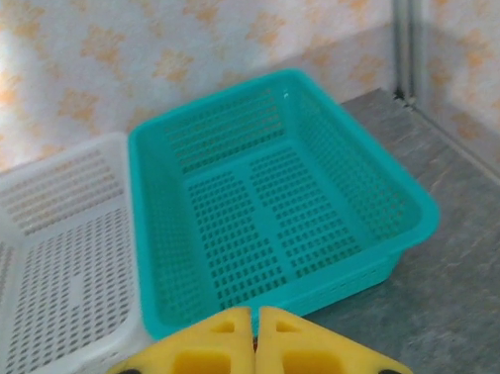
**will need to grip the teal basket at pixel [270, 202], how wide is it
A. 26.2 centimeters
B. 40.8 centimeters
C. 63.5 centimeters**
A

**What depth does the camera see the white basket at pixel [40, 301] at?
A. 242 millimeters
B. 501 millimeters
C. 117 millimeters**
B

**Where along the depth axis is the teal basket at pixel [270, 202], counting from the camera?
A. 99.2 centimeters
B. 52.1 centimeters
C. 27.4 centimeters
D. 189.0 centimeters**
B

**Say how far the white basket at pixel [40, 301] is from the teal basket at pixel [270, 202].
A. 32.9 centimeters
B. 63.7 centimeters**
A

